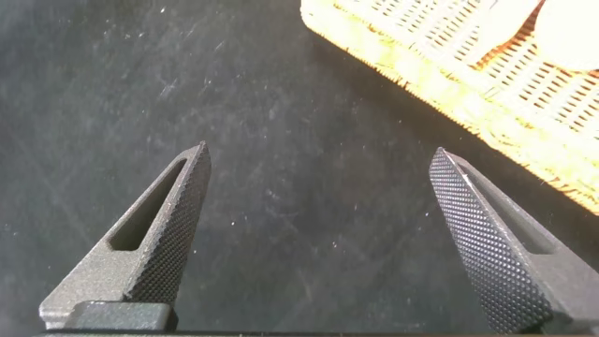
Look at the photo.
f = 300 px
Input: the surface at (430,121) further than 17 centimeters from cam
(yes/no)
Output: yes
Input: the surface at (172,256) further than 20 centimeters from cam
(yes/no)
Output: no
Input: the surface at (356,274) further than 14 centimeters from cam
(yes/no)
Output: yes
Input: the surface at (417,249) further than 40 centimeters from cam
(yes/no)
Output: no
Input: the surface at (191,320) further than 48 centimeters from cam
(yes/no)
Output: no
